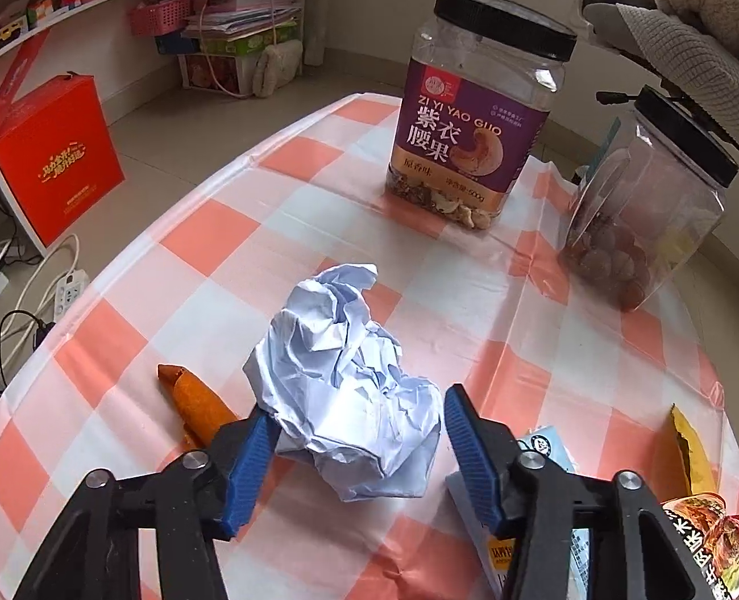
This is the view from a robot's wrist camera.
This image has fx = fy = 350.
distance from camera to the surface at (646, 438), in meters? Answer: ~0.174 meters
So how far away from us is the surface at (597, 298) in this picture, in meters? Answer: ~0.234 meters
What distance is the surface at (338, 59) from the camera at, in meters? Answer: ~1.011 meters
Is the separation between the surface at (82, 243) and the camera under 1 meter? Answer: yes
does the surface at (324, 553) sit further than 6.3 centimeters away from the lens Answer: yes
